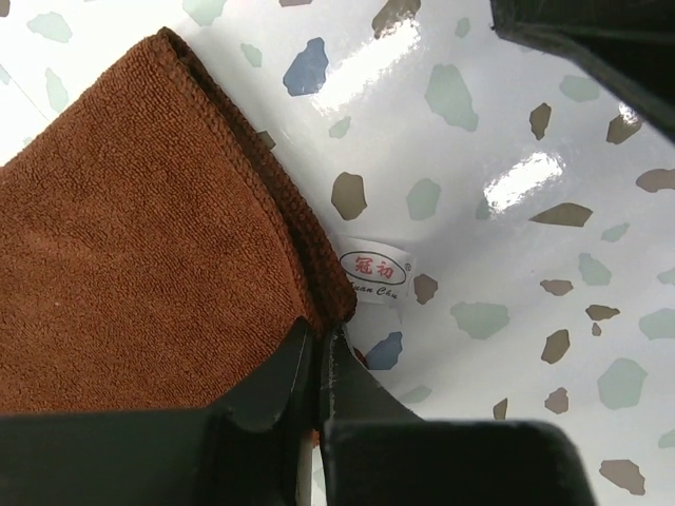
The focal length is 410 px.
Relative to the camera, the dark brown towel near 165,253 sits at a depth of 14.4 centimeters.
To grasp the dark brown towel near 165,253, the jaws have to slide left.
